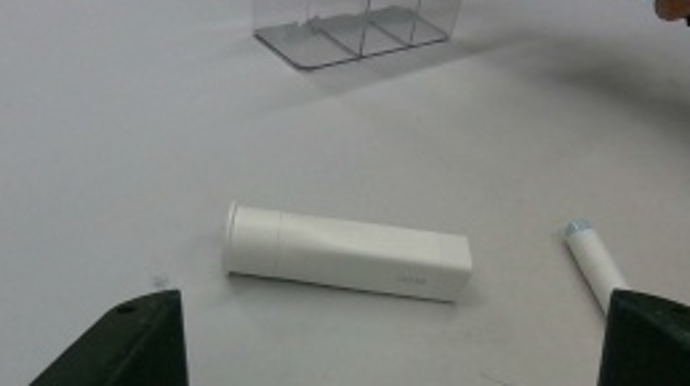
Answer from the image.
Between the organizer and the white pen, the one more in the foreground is the white pen.
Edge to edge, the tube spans 25 millimeters.
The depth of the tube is 203 millimeters.
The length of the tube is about 87 millimeters.
